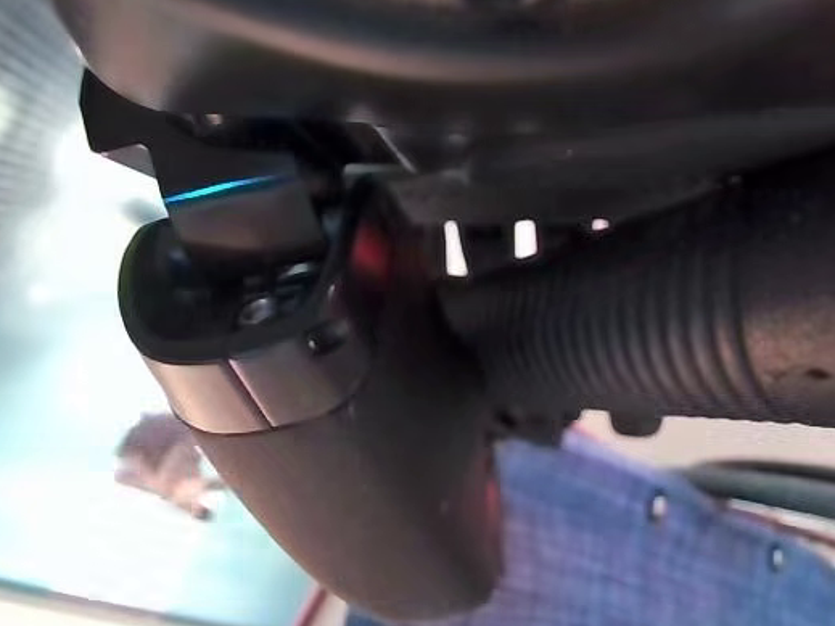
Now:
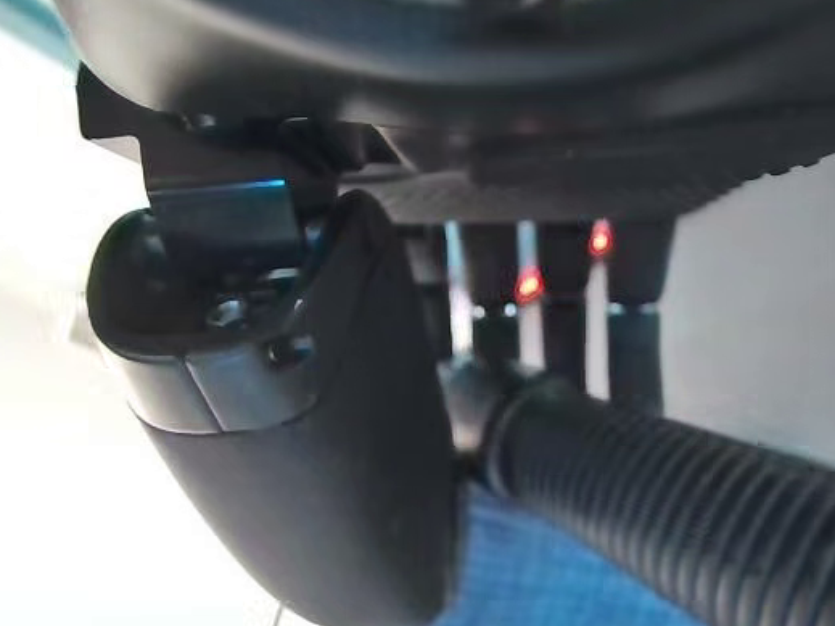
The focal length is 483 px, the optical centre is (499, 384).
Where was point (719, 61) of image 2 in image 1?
on the gripper
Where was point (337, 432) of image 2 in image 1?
on the gripper
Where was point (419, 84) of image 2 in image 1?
on the gripper
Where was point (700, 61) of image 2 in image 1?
on the gripper
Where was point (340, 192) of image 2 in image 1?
on the gripper
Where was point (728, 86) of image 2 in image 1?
on the gripper
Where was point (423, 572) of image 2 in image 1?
on the gripper
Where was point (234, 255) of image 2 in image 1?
on the gripper
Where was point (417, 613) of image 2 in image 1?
on the gripper
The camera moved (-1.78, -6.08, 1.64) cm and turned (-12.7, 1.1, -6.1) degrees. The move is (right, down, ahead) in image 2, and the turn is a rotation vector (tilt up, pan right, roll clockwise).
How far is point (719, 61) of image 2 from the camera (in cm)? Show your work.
Same point in image 1: it moves with the camera, so can't triangulate
Depth by eye ≈ 4.1 cm
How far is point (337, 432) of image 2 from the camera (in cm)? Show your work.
Same point in image 1: it moves with the camera, so can't triangulate
Depth by eye ≈ 5.1 cm
